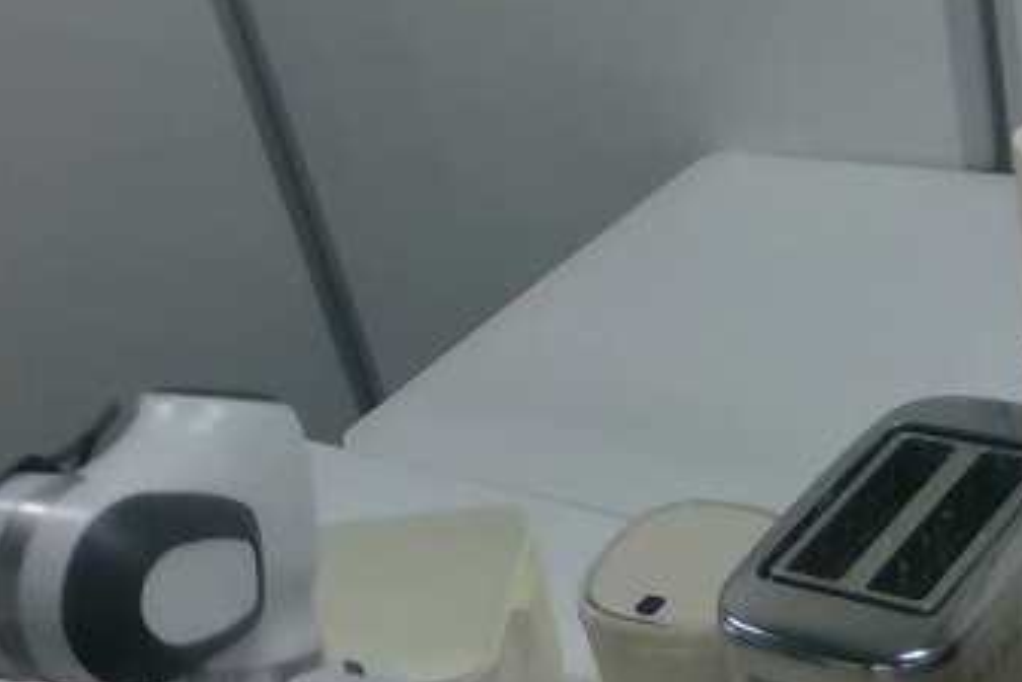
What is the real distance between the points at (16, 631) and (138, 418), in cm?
12.1
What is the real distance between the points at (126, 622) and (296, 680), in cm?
12.3
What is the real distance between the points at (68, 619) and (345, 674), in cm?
17.1
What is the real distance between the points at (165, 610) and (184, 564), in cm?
2.2
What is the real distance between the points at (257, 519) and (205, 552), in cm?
5.4
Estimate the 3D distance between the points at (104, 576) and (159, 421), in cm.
9.9
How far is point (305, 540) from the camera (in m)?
0.911
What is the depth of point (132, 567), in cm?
80.1
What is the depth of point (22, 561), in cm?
80.3
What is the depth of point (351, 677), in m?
0.928
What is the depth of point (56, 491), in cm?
82.7
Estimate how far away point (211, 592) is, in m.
0.835
